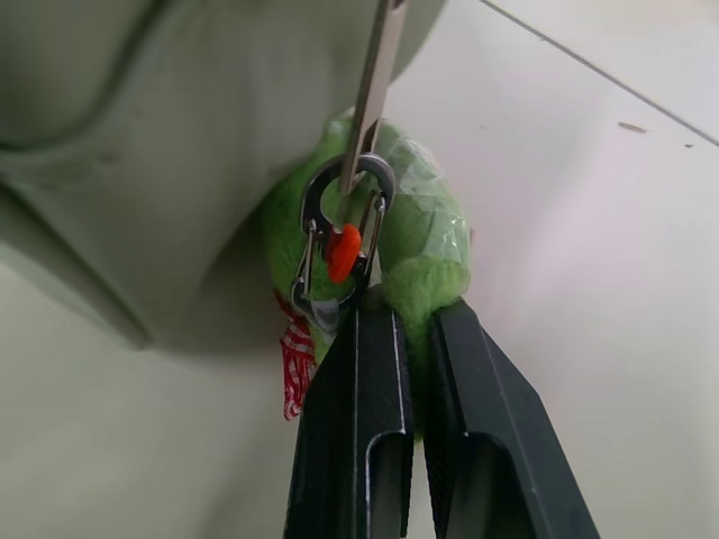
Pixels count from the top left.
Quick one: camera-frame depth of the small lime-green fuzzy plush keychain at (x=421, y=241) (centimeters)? Roughly 8.1 cm
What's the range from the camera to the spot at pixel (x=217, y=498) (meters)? Roughly 0.092 m
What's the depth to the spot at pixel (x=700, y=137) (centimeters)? Roughly 18.2 cm
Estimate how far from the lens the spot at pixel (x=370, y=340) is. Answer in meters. Roughly 0.070 m
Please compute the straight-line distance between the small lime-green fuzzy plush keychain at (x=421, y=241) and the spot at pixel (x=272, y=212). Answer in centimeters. Roughly 3.4 cm
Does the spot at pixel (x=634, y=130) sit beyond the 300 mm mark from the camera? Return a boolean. False
